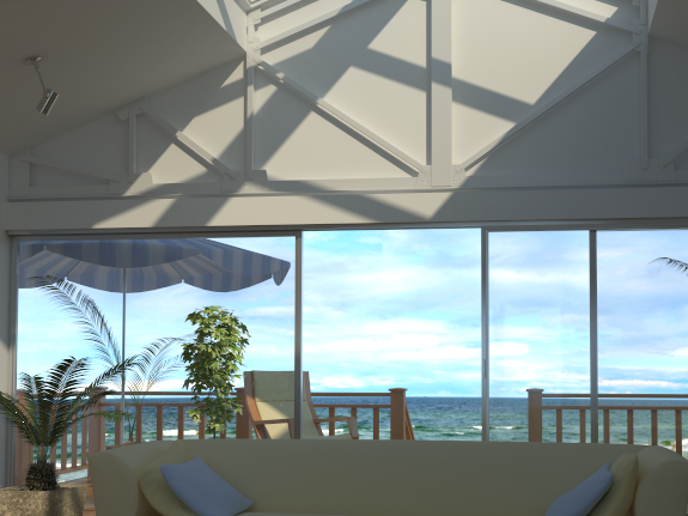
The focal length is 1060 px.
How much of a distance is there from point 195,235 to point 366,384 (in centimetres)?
651

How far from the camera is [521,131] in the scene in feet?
24.0

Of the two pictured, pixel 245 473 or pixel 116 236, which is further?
pixel 116 236

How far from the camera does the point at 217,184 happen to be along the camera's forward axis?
25.1 feet

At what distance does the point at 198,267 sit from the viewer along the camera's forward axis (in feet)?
25.2

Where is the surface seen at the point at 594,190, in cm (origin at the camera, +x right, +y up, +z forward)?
(168, 45, 709)

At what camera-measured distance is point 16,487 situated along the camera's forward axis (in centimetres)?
679

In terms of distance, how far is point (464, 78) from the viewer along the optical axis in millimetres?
7439

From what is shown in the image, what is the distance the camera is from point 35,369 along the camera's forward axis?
785cm

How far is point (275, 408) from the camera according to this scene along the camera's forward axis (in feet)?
24.5

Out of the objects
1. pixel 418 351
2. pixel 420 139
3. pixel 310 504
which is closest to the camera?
pixel 310 504

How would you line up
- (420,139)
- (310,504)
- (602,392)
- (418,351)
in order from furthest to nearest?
1. (418,351)
2. (420,139)
3. (602,392)
4. (310,504)

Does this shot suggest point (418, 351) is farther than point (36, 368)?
Yes

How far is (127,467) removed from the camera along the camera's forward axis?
14.3 feet

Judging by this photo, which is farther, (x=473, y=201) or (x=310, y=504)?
(x=473, y=201)

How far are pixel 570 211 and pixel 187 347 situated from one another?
107 inches

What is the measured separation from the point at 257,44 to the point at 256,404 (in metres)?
2.56

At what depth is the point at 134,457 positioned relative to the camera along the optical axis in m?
4.48

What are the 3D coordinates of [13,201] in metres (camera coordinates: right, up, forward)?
(-2.44, 0.41, 7.99)

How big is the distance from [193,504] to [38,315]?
3.98 m

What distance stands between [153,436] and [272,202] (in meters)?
1.88

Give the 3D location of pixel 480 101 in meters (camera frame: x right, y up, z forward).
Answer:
(0.95, 1.09, 7.40)

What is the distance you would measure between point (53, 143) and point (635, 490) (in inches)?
213
